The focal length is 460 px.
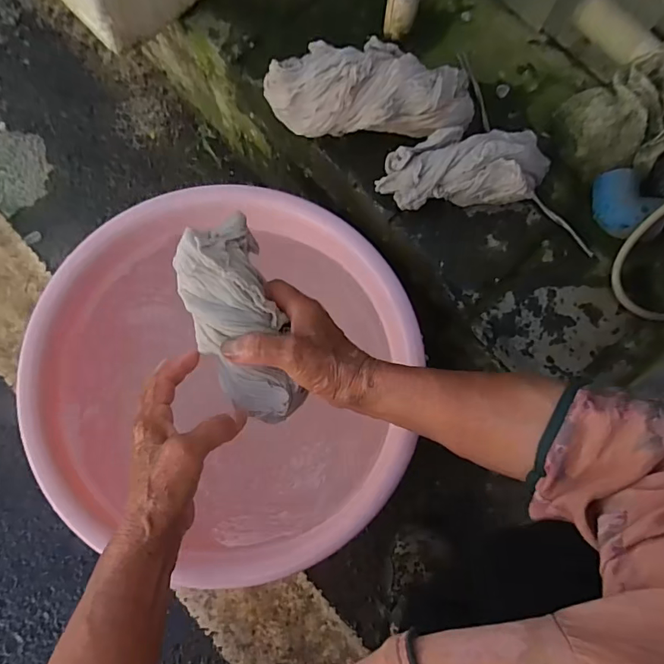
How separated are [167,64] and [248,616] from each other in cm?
79.0

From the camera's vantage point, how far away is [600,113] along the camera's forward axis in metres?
0.48

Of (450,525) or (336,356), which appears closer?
(336,356)

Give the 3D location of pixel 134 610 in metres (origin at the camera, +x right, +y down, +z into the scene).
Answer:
(-0.132, 0.186, 0.270)

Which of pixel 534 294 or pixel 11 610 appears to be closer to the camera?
pixel 534 294

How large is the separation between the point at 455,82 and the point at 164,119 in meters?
0.48

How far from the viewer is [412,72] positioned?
1.526ft

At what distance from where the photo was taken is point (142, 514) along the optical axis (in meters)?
0.29

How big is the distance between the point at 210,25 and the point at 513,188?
1.233 ft

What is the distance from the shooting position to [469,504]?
24.20 inches

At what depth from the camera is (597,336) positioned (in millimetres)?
464

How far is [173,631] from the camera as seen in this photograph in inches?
21.57

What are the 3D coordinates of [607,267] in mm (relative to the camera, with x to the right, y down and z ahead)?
(269, -56, 475)

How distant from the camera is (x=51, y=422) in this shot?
0.50m

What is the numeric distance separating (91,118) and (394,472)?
71.8 cm

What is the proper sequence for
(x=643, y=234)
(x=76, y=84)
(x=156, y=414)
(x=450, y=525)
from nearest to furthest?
(x=156, y=414) < (x=643, y=234) < (x=450, y=525) < (x=76, y=84)

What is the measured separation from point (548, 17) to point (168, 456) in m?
0.59

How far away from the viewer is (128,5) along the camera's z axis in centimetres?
50.7

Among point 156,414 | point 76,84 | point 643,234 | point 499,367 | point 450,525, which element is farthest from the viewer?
point 76,84

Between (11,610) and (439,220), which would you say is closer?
(439,220)

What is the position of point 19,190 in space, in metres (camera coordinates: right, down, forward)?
(-0.490, -0.210, 0.742)

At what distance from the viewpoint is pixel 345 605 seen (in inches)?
22.21

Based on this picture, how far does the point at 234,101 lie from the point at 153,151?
207 millimetres
